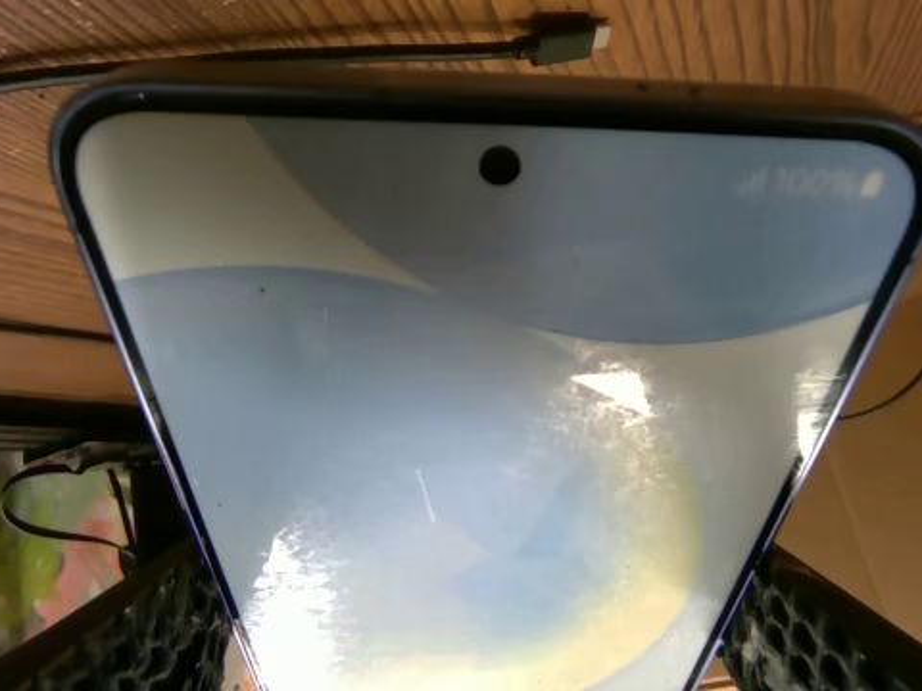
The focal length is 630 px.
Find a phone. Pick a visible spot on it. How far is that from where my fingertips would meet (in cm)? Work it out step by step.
Where the fingertips would meet: pixel (487, 567), depth ≈ 9.5 cm
Phone: pixel (498, 300), depth ≈ 6.1 cm
Ahead = object depth - fingertip depth = 6.1 - 9.5 = -3.4 cm
Right of the fingertips ≈ 0.1 cm
Down from the fingertips ≈ -3.8 cm
Total distance = sqrt(ahead^2 + right^2 + down^2) = sqrt((-3.4)^2 + 0.1^2 + (-3.8)^2) = 5.1 cm
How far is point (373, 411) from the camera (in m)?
0.070
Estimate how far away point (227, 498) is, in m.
0.076
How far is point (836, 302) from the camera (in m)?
0.060
